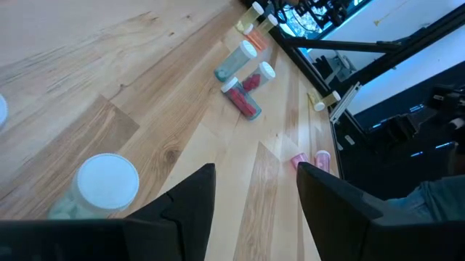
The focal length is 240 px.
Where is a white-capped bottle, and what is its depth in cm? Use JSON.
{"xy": [107, 184], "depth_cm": 10.2}
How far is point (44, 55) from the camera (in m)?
0.175
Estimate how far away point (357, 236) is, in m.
0.062
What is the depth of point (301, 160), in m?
0.393
